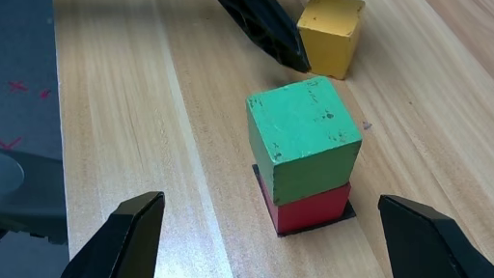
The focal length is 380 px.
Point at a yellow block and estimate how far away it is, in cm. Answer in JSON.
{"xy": [329, 23], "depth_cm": 25.3}
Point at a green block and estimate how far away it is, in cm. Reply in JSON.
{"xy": [304, 132], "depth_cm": 16.4}
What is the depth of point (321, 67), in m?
0.28
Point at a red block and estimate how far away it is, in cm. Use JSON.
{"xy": [320, 208], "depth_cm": 20.4}
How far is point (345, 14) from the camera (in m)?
0.26
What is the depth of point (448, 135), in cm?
24.8
